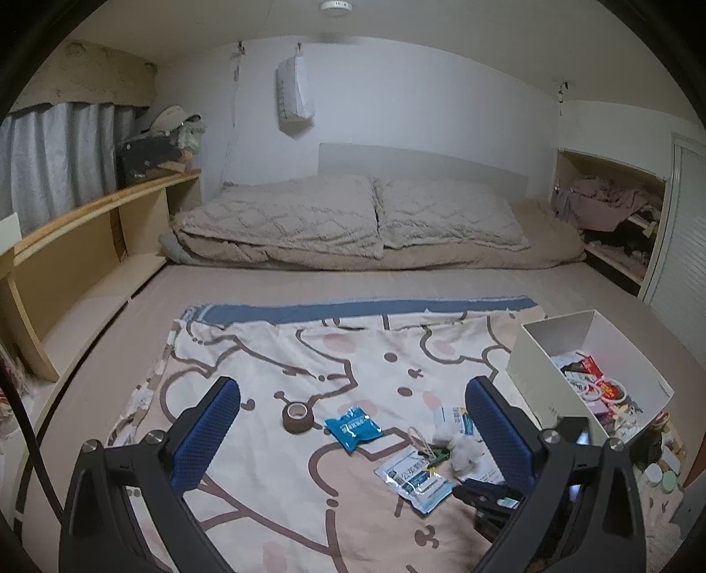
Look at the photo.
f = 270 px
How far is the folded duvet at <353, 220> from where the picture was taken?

The range from the camera to the folded duvet at <353, 220> is 897 mm.

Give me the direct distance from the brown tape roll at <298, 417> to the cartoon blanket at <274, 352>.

Measured point to point, the brown tape roll at <298, 417> and the cartoon blanket at <274, 352> are 161 mm apart.

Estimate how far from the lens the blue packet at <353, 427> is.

Looking through the camera, the blue packet at <353, 427> is about 356 mm away.

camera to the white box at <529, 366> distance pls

From where the picture was taken, the white box at <529, 366> is about 399 mm away.

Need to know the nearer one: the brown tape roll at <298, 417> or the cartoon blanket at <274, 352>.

Of the two, the brown tape roll at <298, 417> and the cartoon blanket at <274, 352>, the one nearest the camera is the brown tape roll.

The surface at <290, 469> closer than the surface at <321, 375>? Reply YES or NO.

YES

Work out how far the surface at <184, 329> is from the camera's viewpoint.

Seen from the camera, the surface at <184, 329> lies at a depth of 485 mm.

